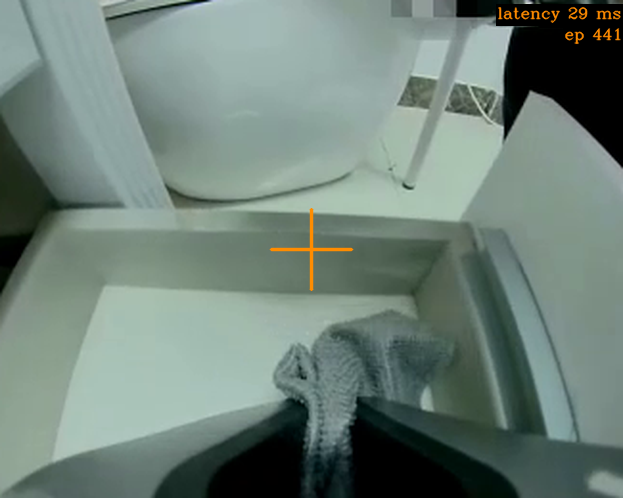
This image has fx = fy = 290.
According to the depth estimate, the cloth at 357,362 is 4.3 inches from the camera.
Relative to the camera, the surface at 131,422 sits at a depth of 5.0 inches.
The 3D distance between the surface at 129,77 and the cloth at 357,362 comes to 19.8 inches.
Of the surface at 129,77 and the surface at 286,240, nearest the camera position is the surface at 286,240.
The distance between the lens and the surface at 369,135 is 22.7 inches.
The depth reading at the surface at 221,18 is 13.1 inches.
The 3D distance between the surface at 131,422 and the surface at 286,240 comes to 5.1 inches.
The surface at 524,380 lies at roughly 3.6 inches from the camera.
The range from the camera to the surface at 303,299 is 6.7 inches.
